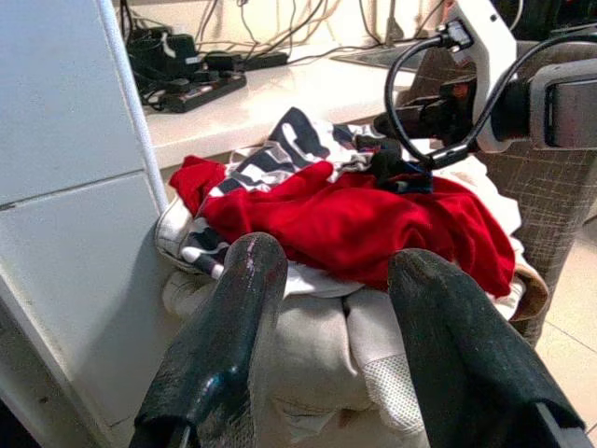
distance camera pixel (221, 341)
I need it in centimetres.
about 6.0 cm
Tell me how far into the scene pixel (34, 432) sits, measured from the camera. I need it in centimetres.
about 31.3 cm
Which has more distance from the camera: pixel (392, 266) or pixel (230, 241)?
pixel (230, 241)
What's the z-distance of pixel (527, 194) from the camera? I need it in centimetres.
about 46.1 cm
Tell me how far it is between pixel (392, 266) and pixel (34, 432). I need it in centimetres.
about 36.4 cm
